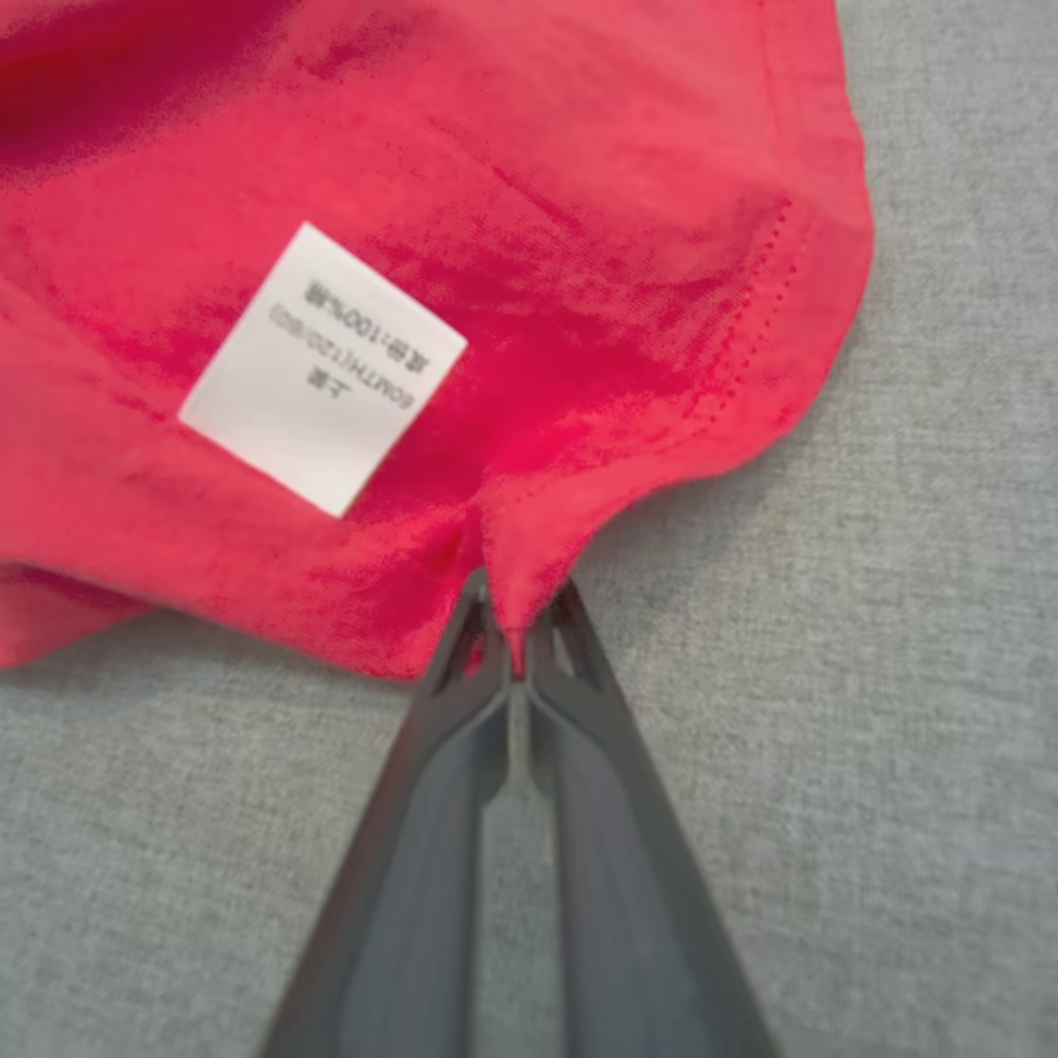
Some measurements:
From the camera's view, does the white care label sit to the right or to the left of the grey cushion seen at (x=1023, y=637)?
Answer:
Left
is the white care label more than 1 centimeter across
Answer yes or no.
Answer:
Yes
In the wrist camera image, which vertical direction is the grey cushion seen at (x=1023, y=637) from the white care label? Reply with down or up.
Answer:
Down
